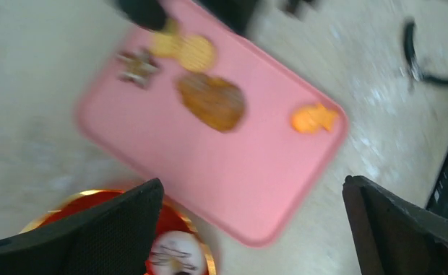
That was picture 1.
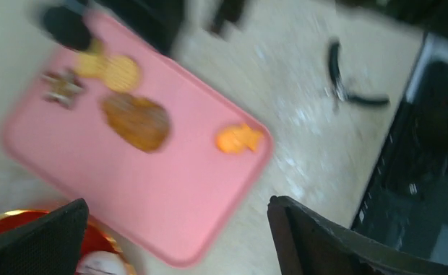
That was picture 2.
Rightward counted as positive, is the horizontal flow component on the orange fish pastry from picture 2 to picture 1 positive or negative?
positive

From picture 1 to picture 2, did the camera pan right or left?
right

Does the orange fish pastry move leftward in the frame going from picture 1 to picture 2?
yes

